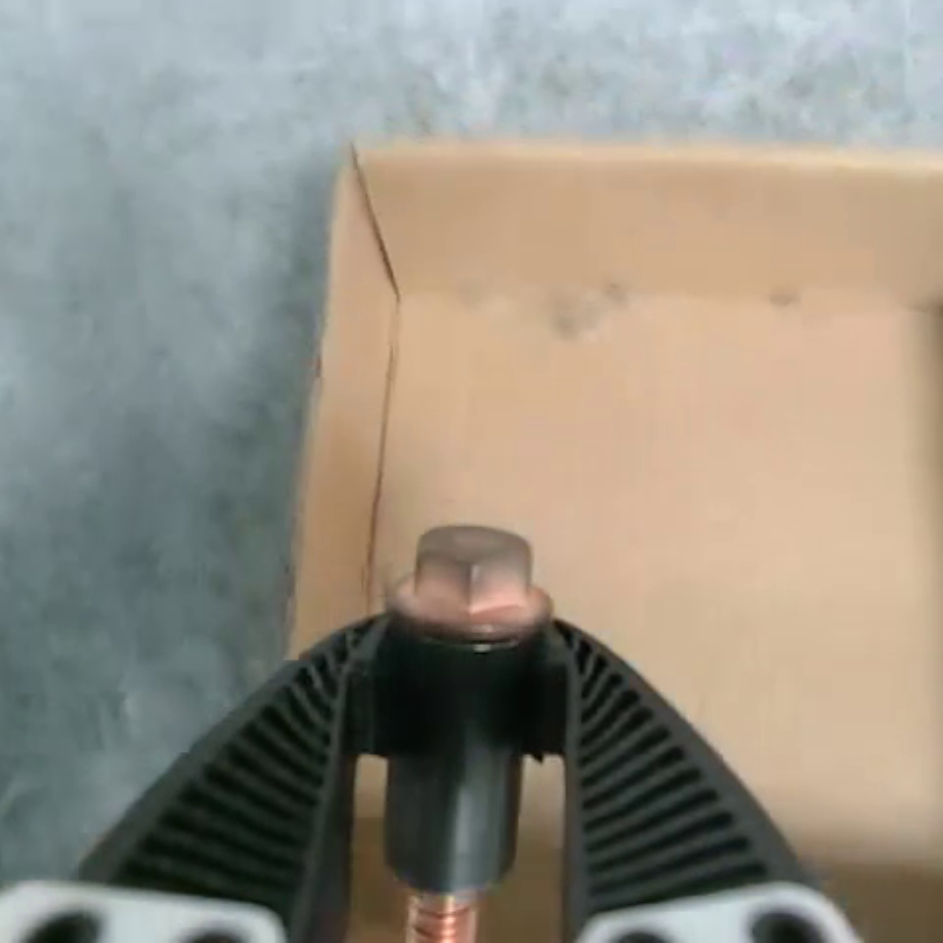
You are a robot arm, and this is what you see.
Operator: Longest visible extent of the black cylindrical metal sleeve at <462, 696>?
Robot: 3.3 cm
Operator: width of the black cylindrical metal sleeve at <462, 696>?
Robot: 1.7 cm
Operator: Compute the depth of the black cylindrical metal sleeve at <462, 696> in camera coordinates.
Robot: 11.0 cm
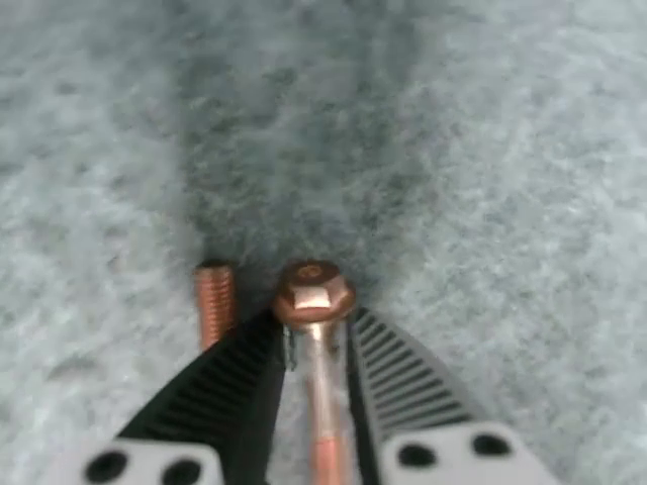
Operator: Longest visible extent of the copper bolt at <214, 278>?
Robot: 1.7 cm
Operator: Compute the depth of the copper bolt at <214, 278> in camera coordinates.
Robot: 9.9 cm
